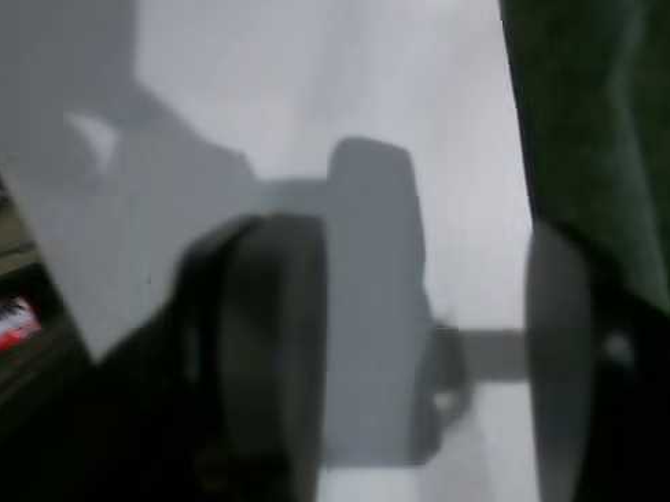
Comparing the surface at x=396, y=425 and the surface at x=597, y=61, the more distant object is the surface at x=396, y=425.
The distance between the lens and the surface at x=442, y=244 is 6.1 inches.
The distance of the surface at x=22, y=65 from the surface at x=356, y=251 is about 2.8 inches.
